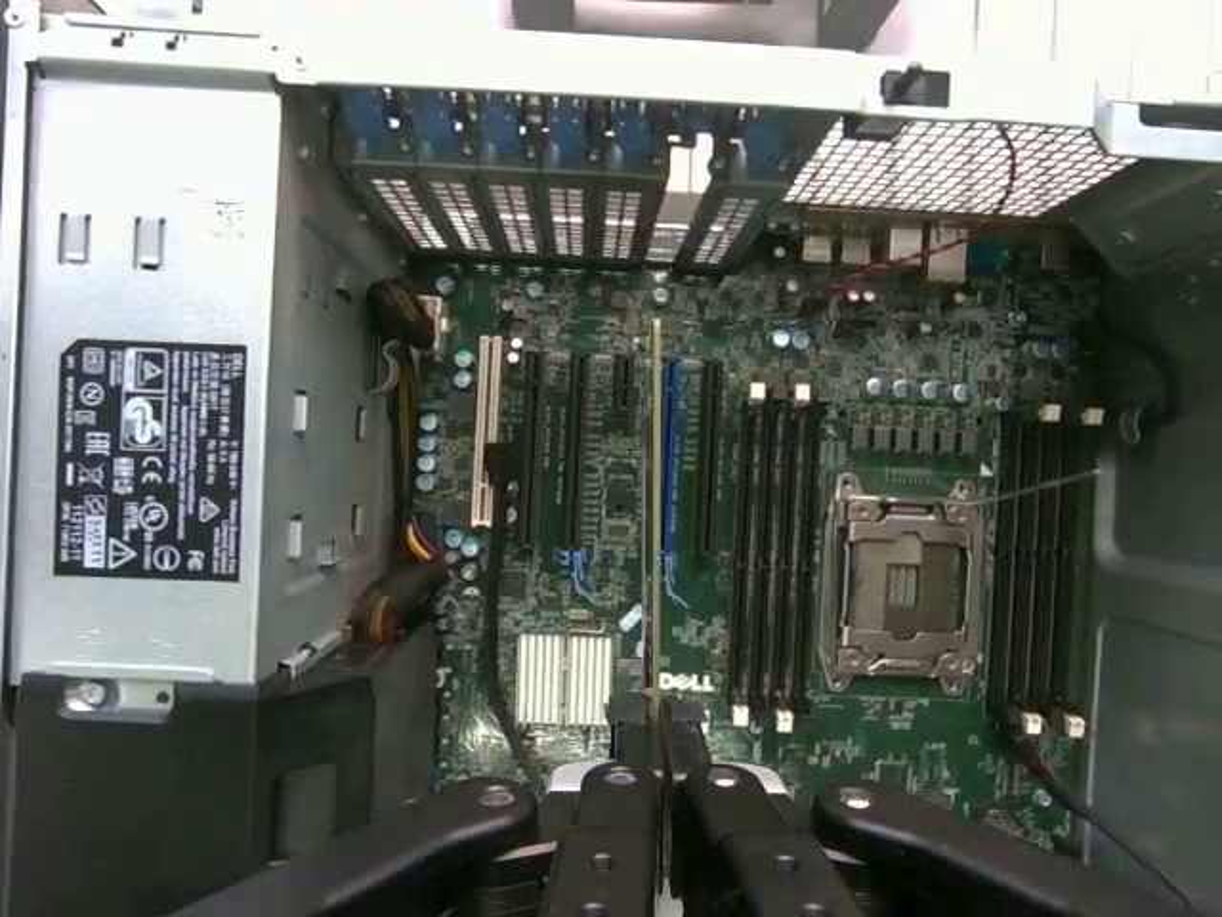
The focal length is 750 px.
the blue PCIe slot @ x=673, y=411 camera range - 35 centimeters
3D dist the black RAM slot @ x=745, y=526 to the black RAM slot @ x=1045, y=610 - 15 centimeters
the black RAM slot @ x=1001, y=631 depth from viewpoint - 35 centimeters
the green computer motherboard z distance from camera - 34 centimeters
